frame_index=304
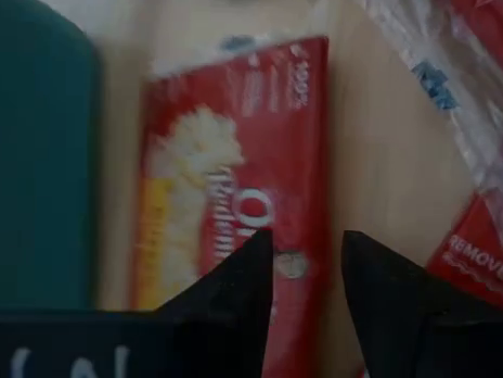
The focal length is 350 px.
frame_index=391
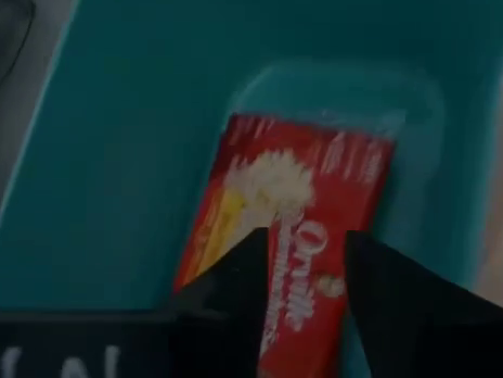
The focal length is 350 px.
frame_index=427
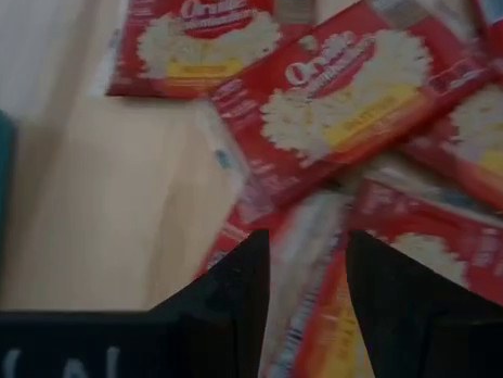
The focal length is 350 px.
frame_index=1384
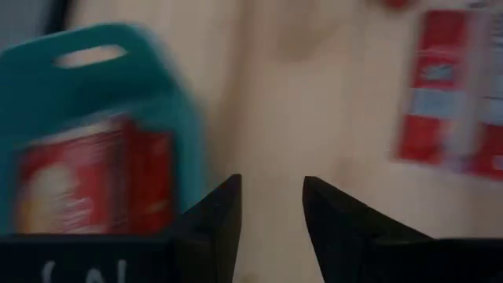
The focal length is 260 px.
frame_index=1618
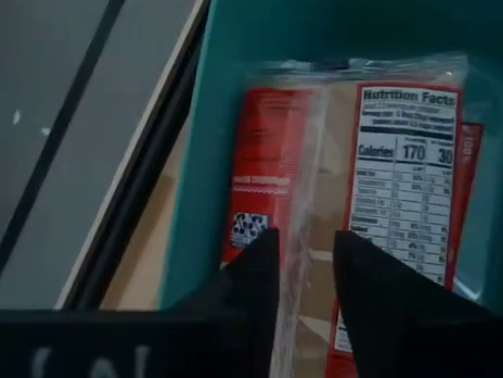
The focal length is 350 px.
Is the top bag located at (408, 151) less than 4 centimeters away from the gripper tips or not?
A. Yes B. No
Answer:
B
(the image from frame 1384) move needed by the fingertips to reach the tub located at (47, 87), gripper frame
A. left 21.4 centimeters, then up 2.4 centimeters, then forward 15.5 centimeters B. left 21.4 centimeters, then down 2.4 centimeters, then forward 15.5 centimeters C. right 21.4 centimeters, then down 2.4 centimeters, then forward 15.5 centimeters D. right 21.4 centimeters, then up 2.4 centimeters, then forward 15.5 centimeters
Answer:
A
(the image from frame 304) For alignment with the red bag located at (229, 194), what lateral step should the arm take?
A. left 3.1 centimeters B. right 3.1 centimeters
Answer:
A
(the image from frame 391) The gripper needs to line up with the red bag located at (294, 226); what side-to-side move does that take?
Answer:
Left 0.3 centimeters
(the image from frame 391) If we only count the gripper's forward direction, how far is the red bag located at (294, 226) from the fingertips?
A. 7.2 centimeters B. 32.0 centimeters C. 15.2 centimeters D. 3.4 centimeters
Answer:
A
